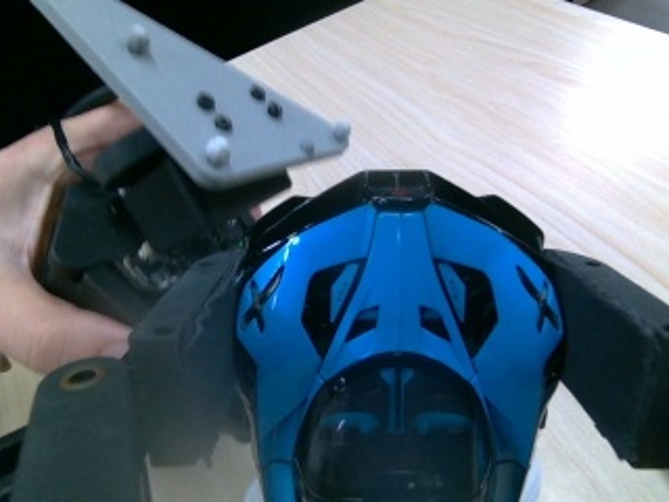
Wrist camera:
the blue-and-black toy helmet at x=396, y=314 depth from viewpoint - 0.073 metres
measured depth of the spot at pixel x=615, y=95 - 0.345 metres
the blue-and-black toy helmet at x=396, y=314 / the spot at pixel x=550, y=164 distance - 0.285 metres
